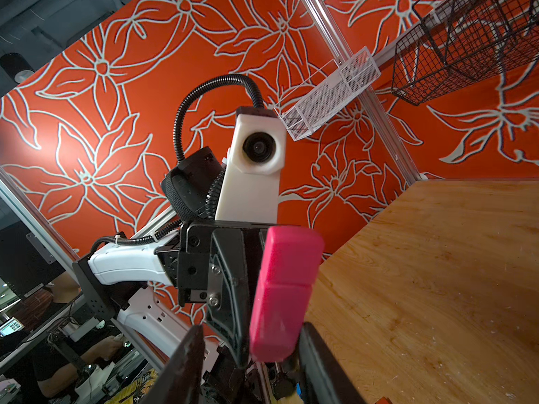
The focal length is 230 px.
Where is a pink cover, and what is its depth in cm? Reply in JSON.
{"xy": [295, 245], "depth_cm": 8.0}
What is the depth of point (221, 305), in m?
0.158
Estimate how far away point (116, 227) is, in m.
0.708
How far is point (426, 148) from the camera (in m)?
0.717
